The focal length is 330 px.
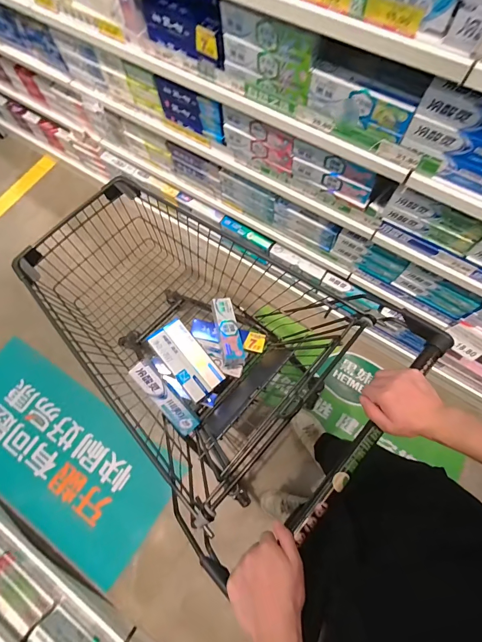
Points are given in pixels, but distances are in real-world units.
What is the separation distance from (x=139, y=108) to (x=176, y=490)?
1.181 m

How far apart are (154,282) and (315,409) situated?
843mm

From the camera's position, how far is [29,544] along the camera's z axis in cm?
119.3

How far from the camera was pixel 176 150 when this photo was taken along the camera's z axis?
1.213 meters

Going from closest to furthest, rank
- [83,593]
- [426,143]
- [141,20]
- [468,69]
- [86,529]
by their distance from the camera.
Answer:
[468,69] < [426,143] < [141,20] < [83,593] < [86,529]

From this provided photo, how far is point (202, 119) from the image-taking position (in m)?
0.995

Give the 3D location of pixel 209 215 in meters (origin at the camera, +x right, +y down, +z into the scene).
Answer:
(-0.135, -0.450, 1.397)

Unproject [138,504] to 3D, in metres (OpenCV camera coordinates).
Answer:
(-0.409, 0.737, 1.319)

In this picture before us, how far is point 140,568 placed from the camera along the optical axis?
1.241 m

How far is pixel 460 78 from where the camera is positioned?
53.9 cm

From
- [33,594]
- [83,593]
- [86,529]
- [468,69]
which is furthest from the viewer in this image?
[86,529]

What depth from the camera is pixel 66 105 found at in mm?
1408

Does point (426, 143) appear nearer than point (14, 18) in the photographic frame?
Yes

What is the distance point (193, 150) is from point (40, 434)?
52.17 inches

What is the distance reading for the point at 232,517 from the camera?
1.305 metres

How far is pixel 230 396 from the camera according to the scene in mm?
972

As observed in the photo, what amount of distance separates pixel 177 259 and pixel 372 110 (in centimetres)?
67.4

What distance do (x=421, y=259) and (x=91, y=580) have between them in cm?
156.7

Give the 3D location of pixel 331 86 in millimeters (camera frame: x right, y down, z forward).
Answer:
(190, -491, 689)

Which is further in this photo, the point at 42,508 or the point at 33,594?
the point at 42,508

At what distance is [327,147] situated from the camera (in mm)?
818

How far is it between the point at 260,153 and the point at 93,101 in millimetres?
698
